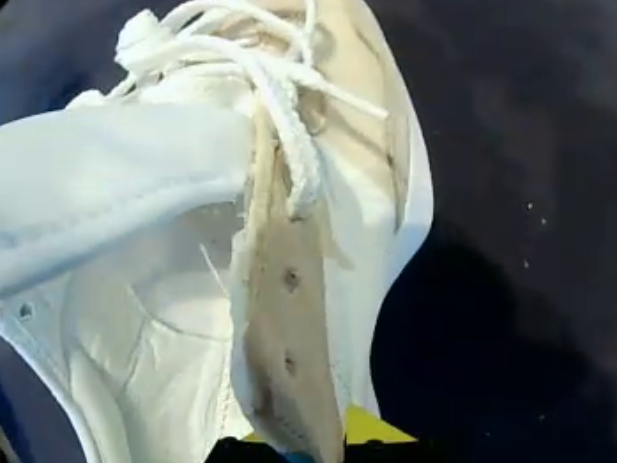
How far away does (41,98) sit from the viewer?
31.3 centimetres

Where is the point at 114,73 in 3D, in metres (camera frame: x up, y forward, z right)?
(0.144, 0.278, -0.173)

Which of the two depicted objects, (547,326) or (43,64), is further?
(43,64)

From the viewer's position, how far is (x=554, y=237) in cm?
17.6

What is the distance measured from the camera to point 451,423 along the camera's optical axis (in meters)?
0.178

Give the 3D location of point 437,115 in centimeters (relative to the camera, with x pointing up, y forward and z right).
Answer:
(6.9, 20.2, 7.4)

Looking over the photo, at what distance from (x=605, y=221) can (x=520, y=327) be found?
8.4 centimetres

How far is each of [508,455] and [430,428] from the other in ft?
0.176

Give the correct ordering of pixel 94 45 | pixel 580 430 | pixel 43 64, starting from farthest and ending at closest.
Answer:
1. pixel 43 64
2. pixel 94 45
3. pixel 580 430

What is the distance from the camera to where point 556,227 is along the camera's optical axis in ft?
0.578

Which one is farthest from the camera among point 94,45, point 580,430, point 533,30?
point 94,45

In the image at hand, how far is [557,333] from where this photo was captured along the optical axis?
6.64 inches

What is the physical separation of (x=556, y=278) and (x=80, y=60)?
440mm

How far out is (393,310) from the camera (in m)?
0.196

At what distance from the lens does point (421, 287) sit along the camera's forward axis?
7.61 inches

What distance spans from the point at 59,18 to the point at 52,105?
5.97 inches

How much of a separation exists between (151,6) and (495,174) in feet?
1.060

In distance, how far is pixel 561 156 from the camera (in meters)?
0.179

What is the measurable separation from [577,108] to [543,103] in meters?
0.024

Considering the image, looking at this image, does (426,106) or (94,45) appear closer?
(426,106)

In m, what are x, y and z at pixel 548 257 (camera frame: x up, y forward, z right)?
(-0.012, 0.175, 0.133)

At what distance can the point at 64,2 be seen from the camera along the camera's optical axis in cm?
33.9
